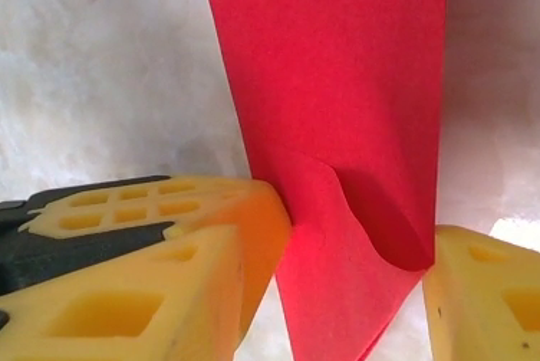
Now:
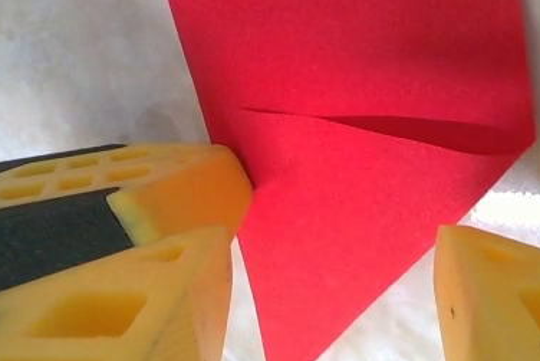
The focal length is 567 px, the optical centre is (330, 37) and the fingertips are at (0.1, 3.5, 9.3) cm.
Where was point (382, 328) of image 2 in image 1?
[410, 355]
